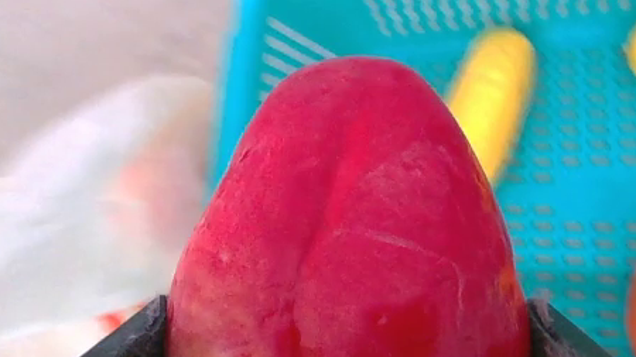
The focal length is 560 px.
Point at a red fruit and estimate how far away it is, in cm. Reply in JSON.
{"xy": [348, 323], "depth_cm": 7.3}
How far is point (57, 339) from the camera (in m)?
0.417
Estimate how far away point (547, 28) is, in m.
0.332
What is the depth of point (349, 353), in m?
0.072
